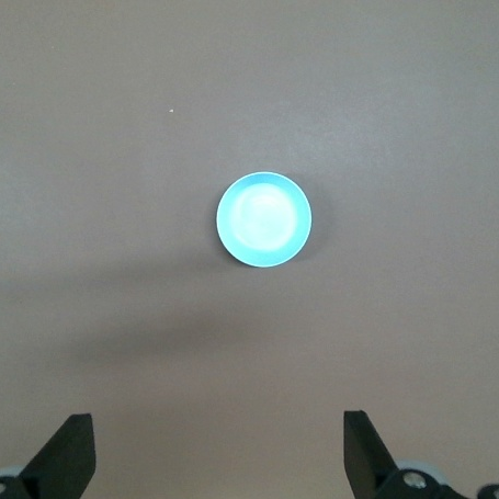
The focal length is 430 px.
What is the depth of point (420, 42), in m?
0.536
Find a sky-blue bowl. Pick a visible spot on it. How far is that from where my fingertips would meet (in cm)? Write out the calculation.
Where the fingertips would meet: pixel (219, 419), depth ≈ 16.4 cm
Sky-blue bowl: pixel (263, 220), depth ≈ 57.3 cm
Forward = object depth - fingertip depth = 57.3 - 16.4 = 40.9 cm
Right of the fingertips ≈ 3.3 cm
Down from the fingertips ≈ -11.9 cm
Distance = √(forward² + right² + down²) = √(40.9² + 3.3² + (-11.9)²) = 42.7 cm
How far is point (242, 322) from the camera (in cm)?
60.3
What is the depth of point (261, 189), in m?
0.565
